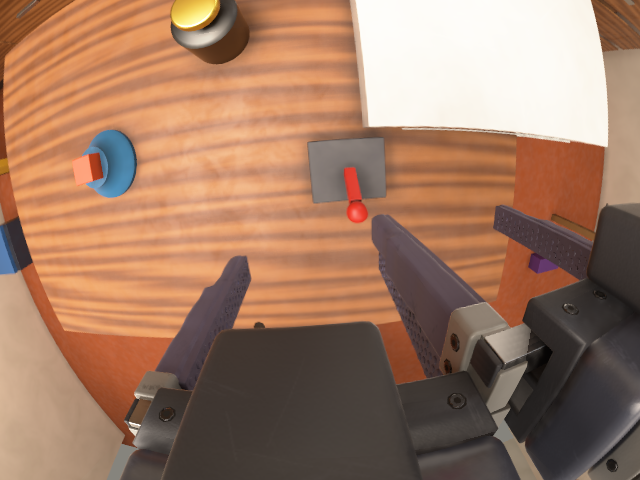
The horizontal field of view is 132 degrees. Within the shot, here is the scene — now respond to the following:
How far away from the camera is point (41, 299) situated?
4.503 ft

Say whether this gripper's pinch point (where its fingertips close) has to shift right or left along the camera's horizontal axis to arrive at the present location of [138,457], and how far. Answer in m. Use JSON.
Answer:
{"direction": "left", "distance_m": 0.034}

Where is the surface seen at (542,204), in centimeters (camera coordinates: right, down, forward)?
(138.1, -22.0, 132.5)

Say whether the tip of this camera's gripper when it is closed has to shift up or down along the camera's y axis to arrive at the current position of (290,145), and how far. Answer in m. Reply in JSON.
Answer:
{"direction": "up", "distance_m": 0.153}

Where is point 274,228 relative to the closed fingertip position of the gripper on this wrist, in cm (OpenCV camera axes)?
(-6.8, -3.2, 26.8)

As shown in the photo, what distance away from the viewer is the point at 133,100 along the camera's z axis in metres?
0.34

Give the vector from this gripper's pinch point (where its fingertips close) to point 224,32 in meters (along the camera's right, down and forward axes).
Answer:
(-0.110, -0.261, 0.084)

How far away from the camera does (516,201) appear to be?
1.31 m

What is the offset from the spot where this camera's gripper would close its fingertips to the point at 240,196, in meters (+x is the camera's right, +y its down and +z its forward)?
(-0.119, -0.081, 0.246)

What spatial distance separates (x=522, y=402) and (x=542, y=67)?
554 millimetres

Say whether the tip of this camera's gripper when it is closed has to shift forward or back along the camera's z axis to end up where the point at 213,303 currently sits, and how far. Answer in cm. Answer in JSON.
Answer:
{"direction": "back", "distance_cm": 5.3}

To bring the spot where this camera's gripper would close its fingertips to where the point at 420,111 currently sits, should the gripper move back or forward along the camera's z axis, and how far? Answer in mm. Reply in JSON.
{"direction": "forward", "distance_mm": 176}

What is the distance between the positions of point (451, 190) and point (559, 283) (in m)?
2.03

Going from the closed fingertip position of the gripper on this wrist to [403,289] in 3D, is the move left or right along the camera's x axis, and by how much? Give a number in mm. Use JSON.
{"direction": "right", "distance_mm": 36}

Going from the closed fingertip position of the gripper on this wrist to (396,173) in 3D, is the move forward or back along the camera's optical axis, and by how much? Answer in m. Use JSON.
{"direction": "forward", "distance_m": 0.247}

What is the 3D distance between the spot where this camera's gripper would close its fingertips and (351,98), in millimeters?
305

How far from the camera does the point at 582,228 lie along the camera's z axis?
3.583 ft

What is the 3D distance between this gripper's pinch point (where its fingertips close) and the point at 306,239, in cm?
27.8

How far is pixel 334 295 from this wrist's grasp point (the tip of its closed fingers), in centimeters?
33.1

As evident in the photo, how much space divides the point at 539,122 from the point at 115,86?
73.4 centimetres
